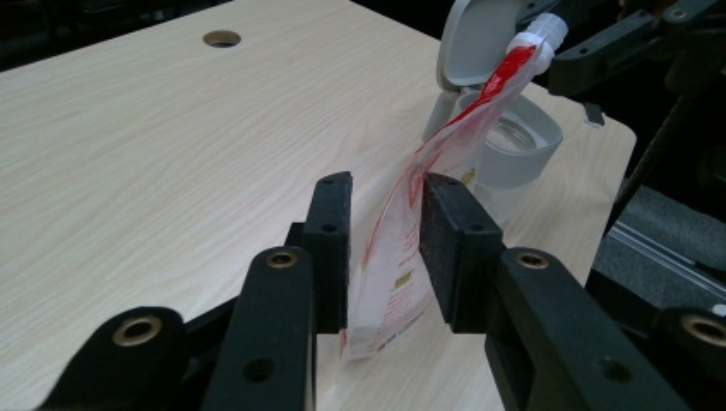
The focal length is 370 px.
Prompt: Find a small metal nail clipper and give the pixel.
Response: I can't find the small metal nail clipper in this picture.

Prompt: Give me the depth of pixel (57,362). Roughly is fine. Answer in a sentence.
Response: The camera sees pixel (57,362) at a depth of 23 centimetres.

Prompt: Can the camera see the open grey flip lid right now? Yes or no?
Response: yes

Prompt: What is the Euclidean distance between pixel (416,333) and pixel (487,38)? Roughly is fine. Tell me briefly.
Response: Straight-line distance, pixel (416,333) to pixel (487,38): 23 centimetres.

